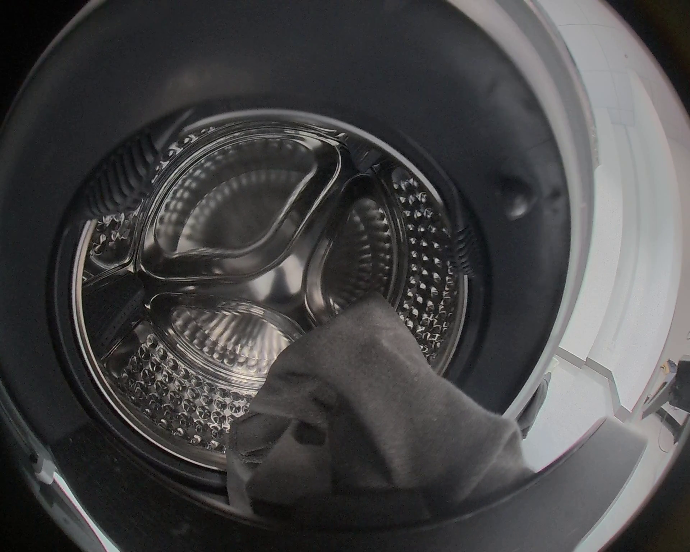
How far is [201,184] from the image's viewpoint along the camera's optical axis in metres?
0.229

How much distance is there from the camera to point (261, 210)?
26.8cm

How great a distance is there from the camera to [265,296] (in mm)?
294

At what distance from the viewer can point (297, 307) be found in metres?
0.317

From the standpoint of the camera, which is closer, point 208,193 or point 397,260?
point 208,193

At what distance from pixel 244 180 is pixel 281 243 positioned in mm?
122

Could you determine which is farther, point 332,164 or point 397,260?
point 397,260

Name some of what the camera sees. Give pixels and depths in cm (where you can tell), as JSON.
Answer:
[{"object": "steel drum", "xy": [244, 238], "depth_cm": 26.2}, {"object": "cloth", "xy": [373, 424]}]

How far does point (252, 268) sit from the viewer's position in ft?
0.890

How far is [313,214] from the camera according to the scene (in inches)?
11.48

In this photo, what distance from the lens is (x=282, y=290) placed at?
0.299 metres

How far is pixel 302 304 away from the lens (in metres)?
0.317

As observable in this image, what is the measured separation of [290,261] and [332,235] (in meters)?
0.086

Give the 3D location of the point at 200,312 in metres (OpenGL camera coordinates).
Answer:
(-0.254, -0.066, -0.273)

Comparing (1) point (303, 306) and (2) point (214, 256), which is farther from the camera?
(1) point (303, 306)

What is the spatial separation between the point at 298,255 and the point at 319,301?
0.092 meters

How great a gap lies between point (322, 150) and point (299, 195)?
88mm

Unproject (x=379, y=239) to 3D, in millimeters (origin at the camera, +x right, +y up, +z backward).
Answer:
(67, 68, -356)
